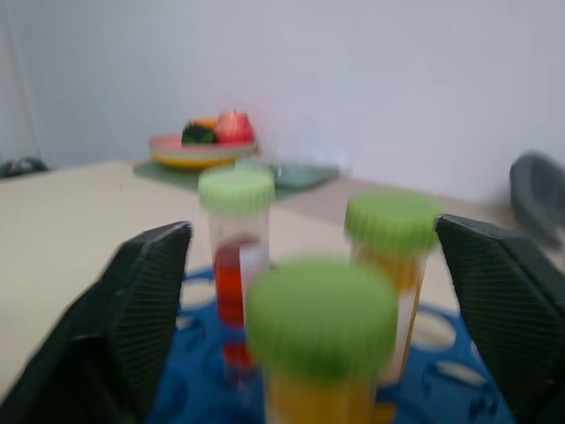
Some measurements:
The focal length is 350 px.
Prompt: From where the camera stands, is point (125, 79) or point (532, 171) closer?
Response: Checking point (125, 79) against point (532, 171), the one with less depth is point (532, 171).

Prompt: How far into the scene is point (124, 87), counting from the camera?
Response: The range from the camera to point (124, 87) is 83.5 centimetres.

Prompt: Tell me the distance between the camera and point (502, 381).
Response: In camera coordinates, point (502, 381) has a depth of 6.8 centimetres.

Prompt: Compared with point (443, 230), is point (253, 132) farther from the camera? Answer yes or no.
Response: Yes.

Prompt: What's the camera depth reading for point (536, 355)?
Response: The distance from the camera to point (536, 355) comes out to 6.0 centimetres.

